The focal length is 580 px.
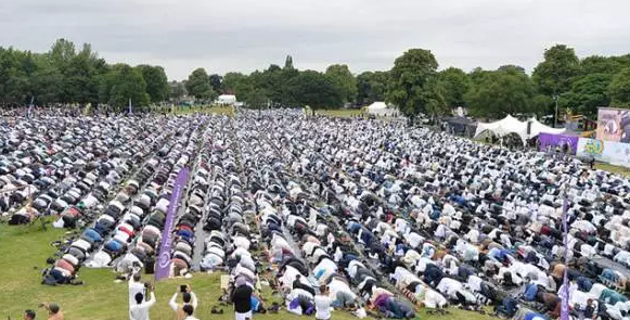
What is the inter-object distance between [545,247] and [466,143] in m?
34.0

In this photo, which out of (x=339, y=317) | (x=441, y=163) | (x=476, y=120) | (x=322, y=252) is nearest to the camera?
(x=339, y=317)

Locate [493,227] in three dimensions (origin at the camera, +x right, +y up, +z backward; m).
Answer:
(7.26, -2.73, -23.73)

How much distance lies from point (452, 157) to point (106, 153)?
86.8 ft

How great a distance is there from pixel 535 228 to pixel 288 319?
13956mm

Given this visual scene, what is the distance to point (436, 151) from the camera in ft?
158

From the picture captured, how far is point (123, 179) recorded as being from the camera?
37.2 meters

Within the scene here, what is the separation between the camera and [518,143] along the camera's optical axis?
5994cm

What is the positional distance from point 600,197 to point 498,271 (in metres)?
13.8

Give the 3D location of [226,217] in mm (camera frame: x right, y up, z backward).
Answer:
(-3748, -2422, -24674)

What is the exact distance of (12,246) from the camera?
861 inches

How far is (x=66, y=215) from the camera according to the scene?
24773mm

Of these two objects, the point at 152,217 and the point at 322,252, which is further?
the point at 152,217

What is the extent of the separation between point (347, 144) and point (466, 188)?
2209 centimetres

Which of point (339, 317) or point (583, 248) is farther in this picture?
point (583, 248)

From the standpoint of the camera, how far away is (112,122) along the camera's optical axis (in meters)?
70.6

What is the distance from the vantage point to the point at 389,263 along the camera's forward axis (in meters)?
19.1

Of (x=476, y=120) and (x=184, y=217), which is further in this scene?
(x=476, y=120)

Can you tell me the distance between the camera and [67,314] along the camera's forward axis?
47.8 feet

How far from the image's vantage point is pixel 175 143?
5322 cm

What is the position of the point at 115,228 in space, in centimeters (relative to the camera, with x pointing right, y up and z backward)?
(-808, -277, -2371)

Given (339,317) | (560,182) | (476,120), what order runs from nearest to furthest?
1. (339,317)
2. (560,182)
3. (476,120)

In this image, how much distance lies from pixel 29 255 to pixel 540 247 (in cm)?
1841
